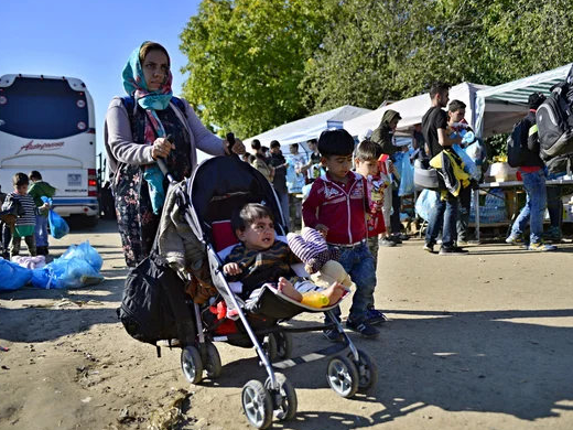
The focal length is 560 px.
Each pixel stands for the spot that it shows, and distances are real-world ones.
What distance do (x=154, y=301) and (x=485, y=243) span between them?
7402 millimetres

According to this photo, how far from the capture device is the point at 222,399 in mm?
3269

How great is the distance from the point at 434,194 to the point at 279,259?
20.2 feet

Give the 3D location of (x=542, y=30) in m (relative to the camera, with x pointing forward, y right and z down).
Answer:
(13.88, 6.33, -4.56)

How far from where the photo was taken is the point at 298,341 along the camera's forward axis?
14.3 feet

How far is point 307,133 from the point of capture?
16184 millimetres

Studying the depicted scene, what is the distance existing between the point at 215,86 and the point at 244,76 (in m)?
1.73

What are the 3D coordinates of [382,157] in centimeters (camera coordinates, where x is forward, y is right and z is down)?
(854, 146, -88)

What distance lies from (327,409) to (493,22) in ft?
58.1

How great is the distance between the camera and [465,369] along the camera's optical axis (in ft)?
11.5

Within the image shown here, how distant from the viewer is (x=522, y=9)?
15.6 meters

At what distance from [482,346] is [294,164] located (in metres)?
13.6

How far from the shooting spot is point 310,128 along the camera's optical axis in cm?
1654

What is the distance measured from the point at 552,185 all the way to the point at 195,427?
775cm

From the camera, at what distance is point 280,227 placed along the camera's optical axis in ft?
12.1

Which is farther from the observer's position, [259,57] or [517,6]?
[259,57]

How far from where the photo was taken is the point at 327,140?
4151 mm

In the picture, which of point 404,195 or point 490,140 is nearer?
point 404,195

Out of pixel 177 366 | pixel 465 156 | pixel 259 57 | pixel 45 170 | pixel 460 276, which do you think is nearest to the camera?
pixel 177 366

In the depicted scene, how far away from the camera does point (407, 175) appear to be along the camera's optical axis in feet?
35.7

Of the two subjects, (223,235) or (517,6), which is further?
(517,6)

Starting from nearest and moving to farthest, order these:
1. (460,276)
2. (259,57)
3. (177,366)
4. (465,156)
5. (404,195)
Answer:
(177,366) < (460,276) < (465,156) < (404,195) < (259,57)

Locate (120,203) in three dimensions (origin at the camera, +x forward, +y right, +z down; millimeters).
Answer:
(3809, -1123, -78)
